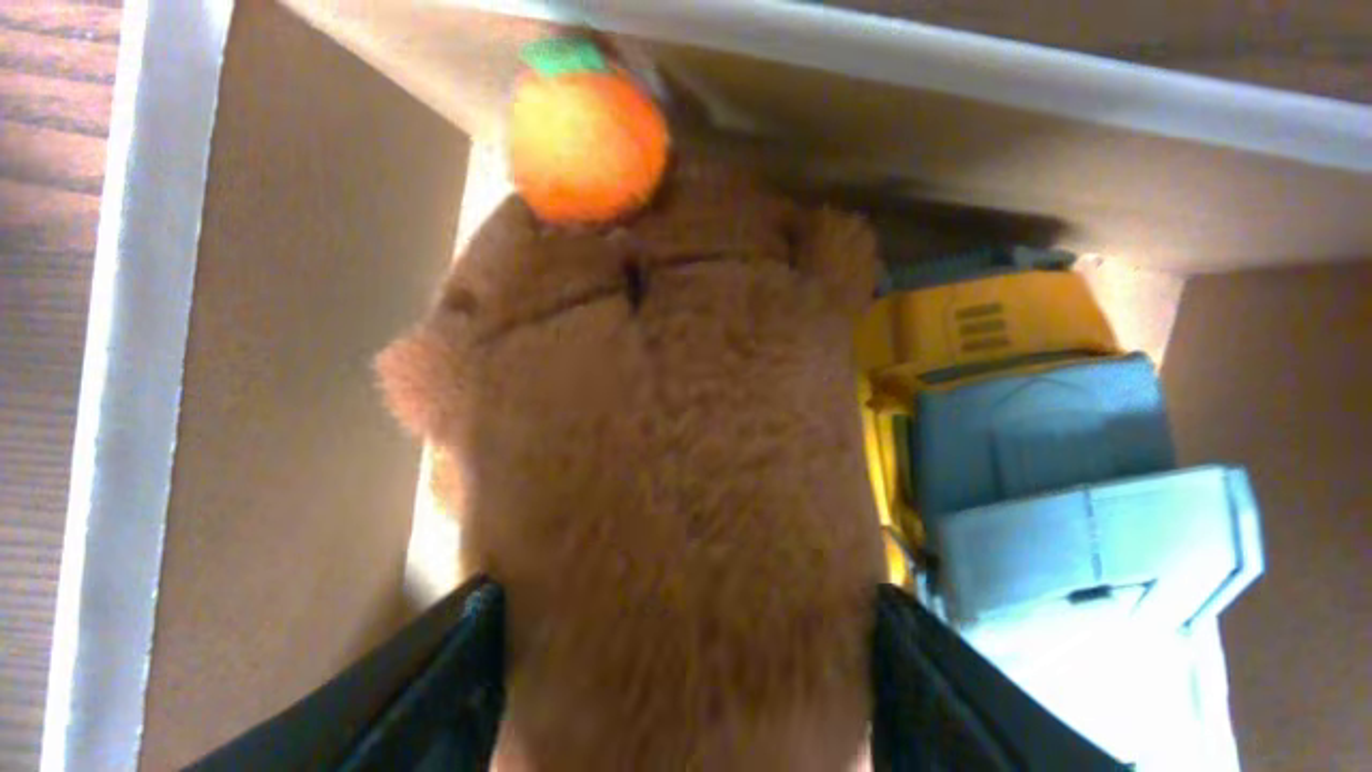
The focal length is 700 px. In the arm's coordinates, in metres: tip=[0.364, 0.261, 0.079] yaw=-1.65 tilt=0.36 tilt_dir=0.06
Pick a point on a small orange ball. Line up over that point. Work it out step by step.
Small orange ball: at (588, 142)
Where the gripper would land: (678, 638)
Offset right in the picture ≈ -0.011 m
Offset up in the picture ≈ 0.064 m
Picture right, in the arm's axes = (cos(yaw), sin(yaw)) = (cos(-1.65), sin(-1.65)) = (-0.079, -0.997)
Picture up, in the arm's axes = (-sin(yaw), cos(yaw)) = (0.997, -0.079)
Move = offset right × picture right + offset up × picture up = -0.011 × (-0.079, -0.997) + 0.064 × (0.997, -0.079) = (0.065, 0.006) m
New position = tip + move = (0.364, 0.261) + (0.065, 0.006) = (0.429, 0.267) m
Length of the move = √(0.065² + 0.006²) = 0.065 m
Lined up already (within 0.02 m)? 0.065 ≥ 0.02, so no
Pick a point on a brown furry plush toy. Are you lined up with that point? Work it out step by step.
Brown furry plush toy: at (667, 408)
Where the gripper would land: (678, 638)
Offset right in the picture ≈ -0.001 m
Offset up in the picture ≈ 0.032 m
Picture right, in the arm's axes = (cos(yaw), sin(yaw)) = (cos(-1.65), sin(-1.65)) = (-0.079, -0.997)
Picture up, in the arm's axes = (-sin(yaw), cos(yaw)) = (0.997, -0.079)
Move = offset right × picture right + offset up × picture up = -0.001 × (-0.079, -0.997) + 0.032 × (0.997, -0.079) = (0.032, -0.002) m
New position = tip + move = (0.364, 0.261) + (0.032, -0.002) = (0.396, 0.259) m
Length of the move = √(0.032² + (-0.002)²) = 0.032 m
Lined up (within 0.02 m)? 0.032 ≥ 0.02, so no
